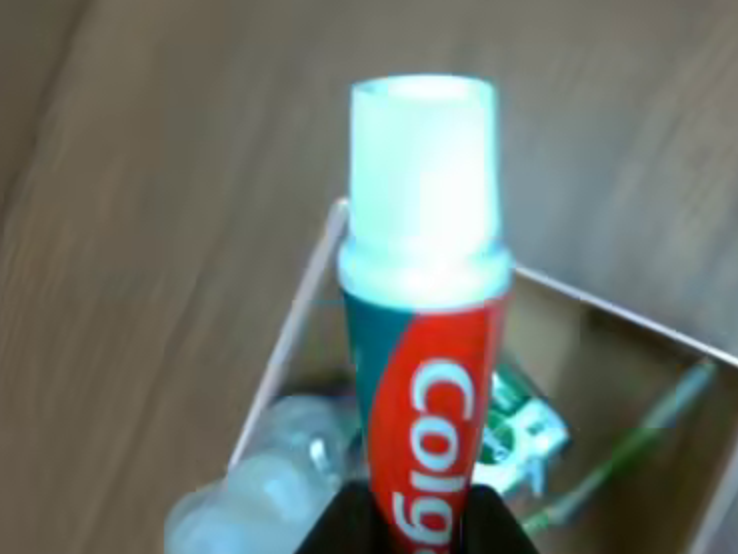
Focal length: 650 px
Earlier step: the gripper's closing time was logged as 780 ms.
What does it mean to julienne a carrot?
Cut it into thin matchsticks

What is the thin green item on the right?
A thin green stick-like object

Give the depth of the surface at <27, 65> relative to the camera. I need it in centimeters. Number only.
43.4

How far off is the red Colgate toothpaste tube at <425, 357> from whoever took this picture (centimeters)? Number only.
6.9

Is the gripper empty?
No, it's holding something.

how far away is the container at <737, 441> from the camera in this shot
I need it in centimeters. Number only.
31.9

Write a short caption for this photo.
A gripper holds an item above a clear-sided bin on a wood-look surface.

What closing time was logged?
The logged closing time was 780 ms.

